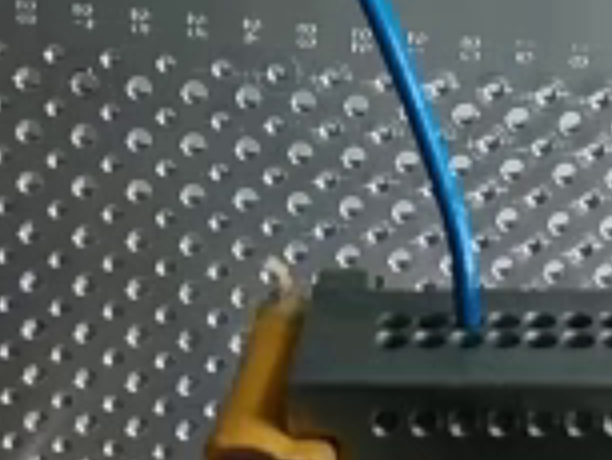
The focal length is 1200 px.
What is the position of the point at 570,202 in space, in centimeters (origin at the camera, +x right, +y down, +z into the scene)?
(9.9, -1.0, 44.8)

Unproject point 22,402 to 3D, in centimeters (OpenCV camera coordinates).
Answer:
(-11.1, 6.8, 50.6)

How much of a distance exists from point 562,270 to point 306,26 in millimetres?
135

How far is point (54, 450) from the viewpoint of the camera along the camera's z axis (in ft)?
1.683

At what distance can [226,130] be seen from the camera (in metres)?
0.455

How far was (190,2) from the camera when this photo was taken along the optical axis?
440 mm

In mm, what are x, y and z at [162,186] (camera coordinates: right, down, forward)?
(-53, -17, 467)

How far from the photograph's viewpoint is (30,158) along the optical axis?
18.47 inches

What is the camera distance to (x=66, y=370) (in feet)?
1.636

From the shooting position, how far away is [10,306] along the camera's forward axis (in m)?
0.494

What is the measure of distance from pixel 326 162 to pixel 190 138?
51mm

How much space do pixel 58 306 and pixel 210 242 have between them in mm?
68

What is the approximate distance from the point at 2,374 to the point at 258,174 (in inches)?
5.25

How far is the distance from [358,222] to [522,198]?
6.3 cm

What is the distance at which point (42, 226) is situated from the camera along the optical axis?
0.478 meters

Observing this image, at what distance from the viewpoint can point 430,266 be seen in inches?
18.29

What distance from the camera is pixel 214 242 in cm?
47.2
